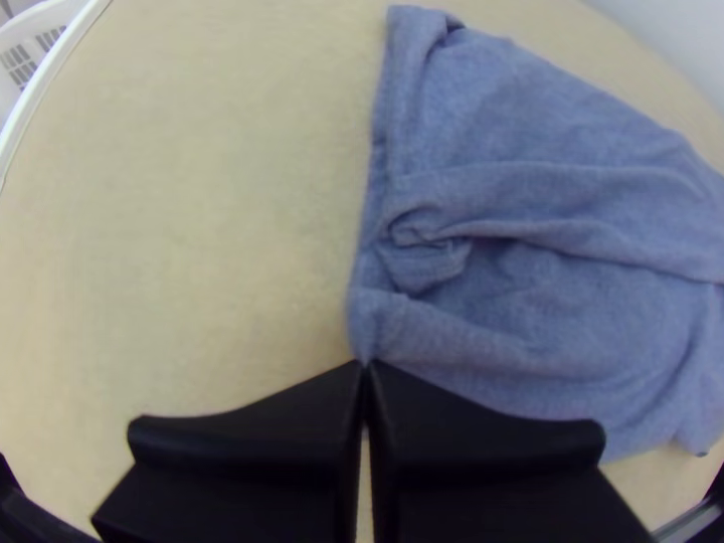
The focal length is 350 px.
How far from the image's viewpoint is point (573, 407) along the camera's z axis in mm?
153

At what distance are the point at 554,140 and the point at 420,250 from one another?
12.0 cm

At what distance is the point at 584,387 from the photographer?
155 mm

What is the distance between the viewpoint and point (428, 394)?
2.76 inches

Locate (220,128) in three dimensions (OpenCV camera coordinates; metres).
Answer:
(-0.075, -0.077, 0.164)

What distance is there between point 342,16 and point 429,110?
108mm

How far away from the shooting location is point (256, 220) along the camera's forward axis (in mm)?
157

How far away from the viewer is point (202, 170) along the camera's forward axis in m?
0.16

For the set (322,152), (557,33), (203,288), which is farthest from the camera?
(557,33)

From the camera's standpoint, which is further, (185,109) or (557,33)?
(557,33)

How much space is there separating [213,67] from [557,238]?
0.717ft

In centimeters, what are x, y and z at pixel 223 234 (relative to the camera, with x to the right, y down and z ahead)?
(-6.5, -1.7, 15.3)

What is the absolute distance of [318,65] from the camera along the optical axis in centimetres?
18.0

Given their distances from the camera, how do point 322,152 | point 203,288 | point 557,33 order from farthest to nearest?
point 557,33, point 322,152, point 203,288

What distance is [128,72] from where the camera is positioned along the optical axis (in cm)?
16.4

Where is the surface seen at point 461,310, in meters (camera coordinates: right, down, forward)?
(0.045, 0.017, 0.153)

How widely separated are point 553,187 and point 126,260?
0.22m

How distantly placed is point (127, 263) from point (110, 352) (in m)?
0.04

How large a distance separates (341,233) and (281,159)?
5.0 cm

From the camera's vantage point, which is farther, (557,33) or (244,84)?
(557,33)

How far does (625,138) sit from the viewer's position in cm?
19.3

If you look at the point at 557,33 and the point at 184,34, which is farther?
the point at 557,33

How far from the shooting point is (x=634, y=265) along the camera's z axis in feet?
0.55
